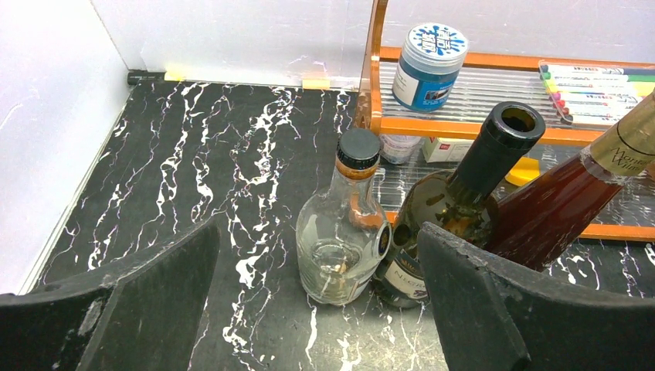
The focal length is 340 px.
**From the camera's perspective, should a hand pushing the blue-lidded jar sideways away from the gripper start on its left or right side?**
left

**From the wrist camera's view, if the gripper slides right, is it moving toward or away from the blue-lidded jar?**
toward

